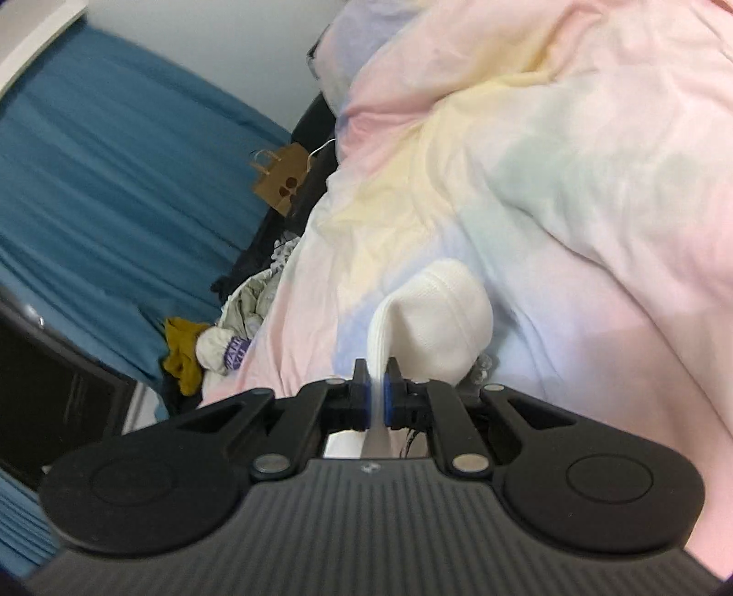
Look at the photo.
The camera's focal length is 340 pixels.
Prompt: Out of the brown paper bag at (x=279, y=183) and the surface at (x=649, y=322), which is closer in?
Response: The surface at (x=649, y=322)

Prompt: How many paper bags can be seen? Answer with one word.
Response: One

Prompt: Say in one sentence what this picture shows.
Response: A black gripper holds a piece of white fabric over a bed with pastel multicoloured bedding.

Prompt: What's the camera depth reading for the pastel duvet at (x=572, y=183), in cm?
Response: About 18.6 centimetres

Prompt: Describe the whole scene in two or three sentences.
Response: The view is tilted and shows a bed covered in soft pink, yellow, blue and green bedding, with a black gripper pinching some white cloth in front of it. Beyond the bed are a heap of clothes or fabric and a brown paper bag. Blue curtains hang beside a dark window on the left.

